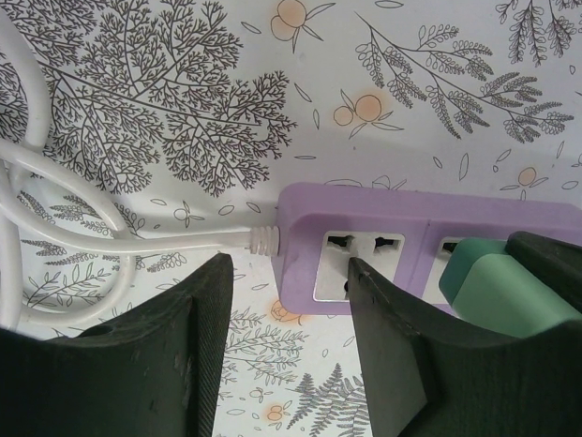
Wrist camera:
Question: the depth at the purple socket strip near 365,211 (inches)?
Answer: 5.6 inches.

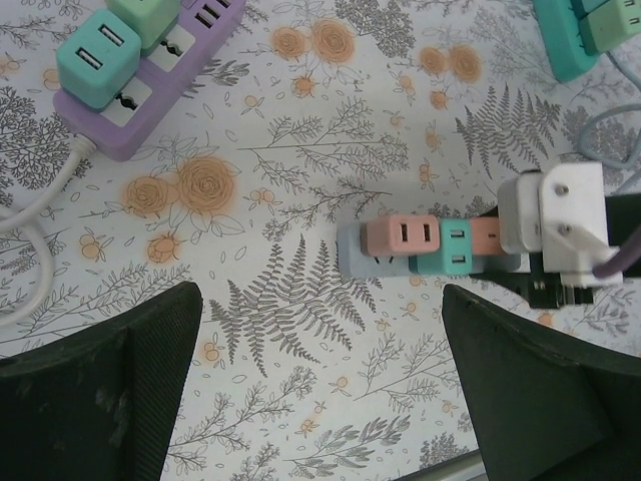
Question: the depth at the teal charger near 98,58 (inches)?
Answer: 8.0 inches.

